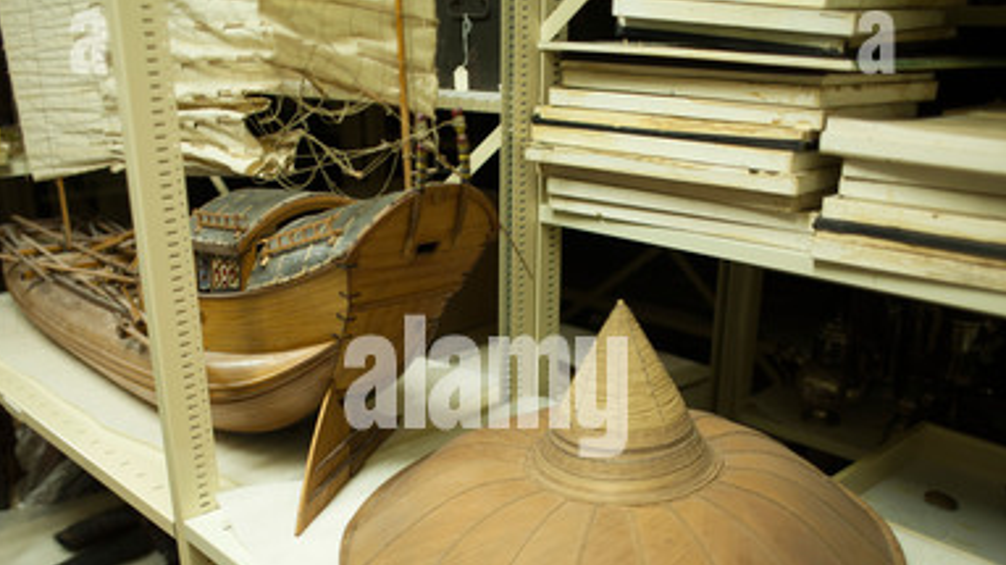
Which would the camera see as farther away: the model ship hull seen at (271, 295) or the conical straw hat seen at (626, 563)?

The model ship hull, by depth.

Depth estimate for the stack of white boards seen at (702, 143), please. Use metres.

About 1.383 metres.

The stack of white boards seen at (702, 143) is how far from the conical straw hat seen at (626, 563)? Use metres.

Straight line: 0.522 metres.

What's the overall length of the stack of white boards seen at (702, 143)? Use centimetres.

It's about 48.6 centimetres long.

